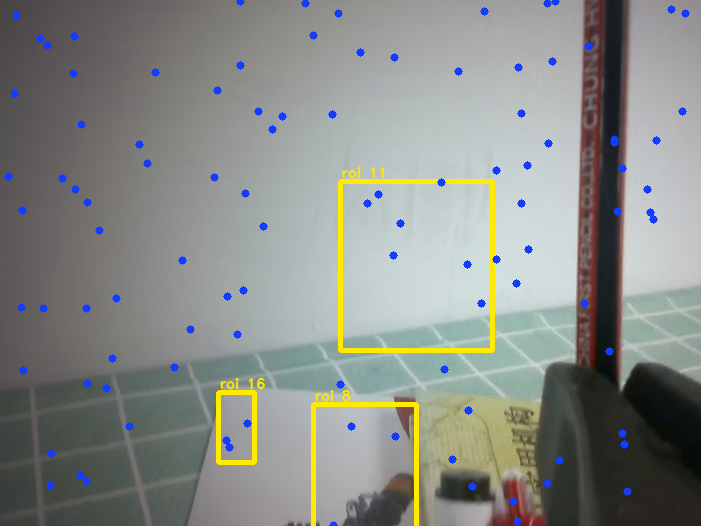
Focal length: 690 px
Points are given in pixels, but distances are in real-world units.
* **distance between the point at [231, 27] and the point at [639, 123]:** 31.9 cm
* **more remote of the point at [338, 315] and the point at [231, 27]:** The point at [338, 315]
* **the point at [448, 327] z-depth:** 53.0 cm
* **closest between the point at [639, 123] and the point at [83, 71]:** The point at [83, 71]
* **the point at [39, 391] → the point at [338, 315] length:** 20.0 cm
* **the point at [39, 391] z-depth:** 42.2 cm
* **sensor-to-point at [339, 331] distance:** 50.0 cm
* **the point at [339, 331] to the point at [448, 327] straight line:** 8.9 cm
